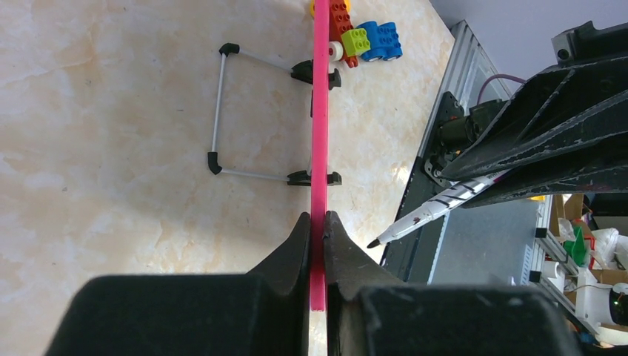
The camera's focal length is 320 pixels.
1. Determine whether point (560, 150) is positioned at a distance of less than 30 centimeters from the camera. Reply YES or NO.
YES
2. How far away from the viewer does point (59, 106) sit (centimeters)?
roughly 28.2 centimeters
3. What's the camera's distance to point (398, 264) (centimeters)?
roughly 52.8 centimeters
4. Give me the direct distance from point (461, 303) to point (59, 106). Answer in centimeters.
roughly 35.9 centimeters
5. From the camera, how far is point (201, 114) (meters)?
roughly 0.358 meters
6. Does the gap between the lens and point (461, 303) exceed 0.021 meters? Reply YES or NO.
YES
